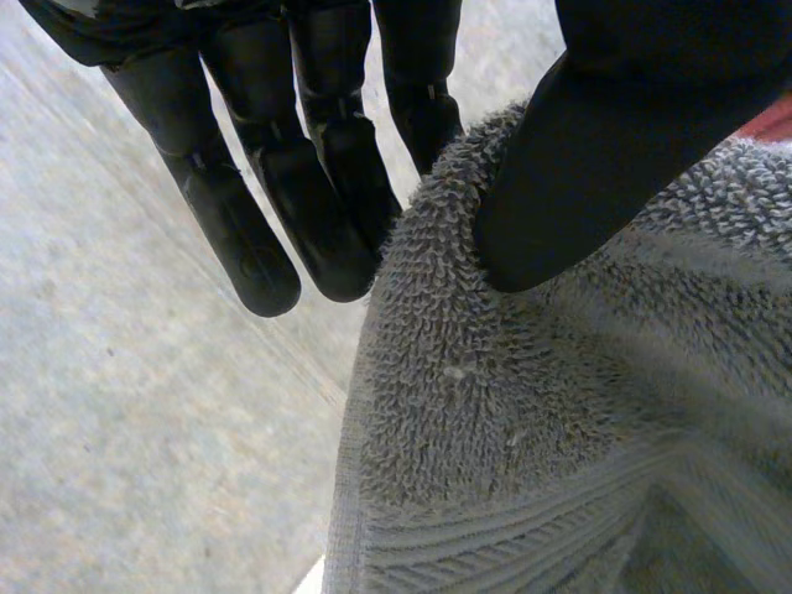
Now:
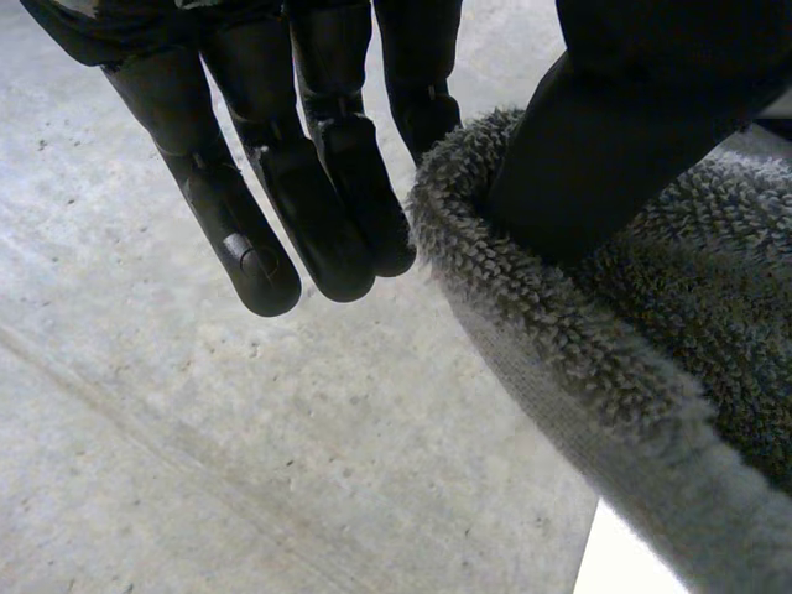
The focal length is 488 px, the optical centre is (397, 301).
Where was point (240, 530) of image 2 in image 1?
[126, 207]
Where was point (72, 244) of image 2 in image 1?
out of view
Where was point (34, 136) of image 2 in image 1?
out of view
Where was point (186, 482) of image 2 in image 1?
[69, 138]
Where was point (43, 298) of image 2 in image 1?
out of view
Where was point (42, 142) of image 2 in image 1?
out of view
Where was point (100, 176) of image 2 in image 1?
out of view
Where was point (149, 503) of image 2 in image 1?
[17, 144]
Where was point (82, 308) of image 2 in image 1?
out of view
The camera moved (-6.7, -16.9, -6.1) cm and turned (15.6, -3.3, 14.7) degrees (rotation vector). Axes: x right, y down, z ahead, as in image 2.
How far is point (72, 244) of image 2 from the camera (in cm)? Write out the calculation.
Same point in image 1: out of view, so can't triangulate
Depth by eye: about 73.5 cm
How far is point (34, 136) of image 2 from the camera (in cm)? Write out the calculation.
Same point in image 1: out of view, so can't triangulate
Depth by eye: about 81.6 cm
